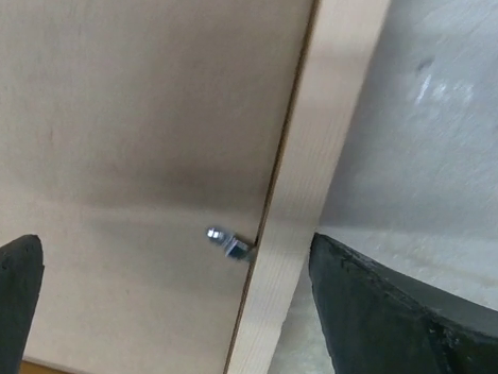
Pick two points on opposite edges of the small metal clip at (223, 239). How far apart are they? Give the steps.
True size: about 1.9 cm
Endpoints: (207, 230), (252, 257)
Size in pixels = sqrt((252 - 207)^2 + (257 - 230)^2) = 52 px
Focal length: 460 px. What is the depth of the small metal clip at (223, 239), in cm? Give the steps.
Distance from the camera = focal length * true size / size in pixels = 460 * 1.9 / 52 = 16.8 cm
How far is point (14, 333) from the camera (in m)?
0.120
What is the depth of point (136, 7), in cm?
13.2
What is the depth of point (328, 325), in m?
0.129
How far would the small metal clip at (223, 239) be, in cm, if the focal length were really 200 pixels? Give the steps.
Distance from the camera = focal length * true size / size in pixels = 200 * 1.9 / 52 = 7.3 cm
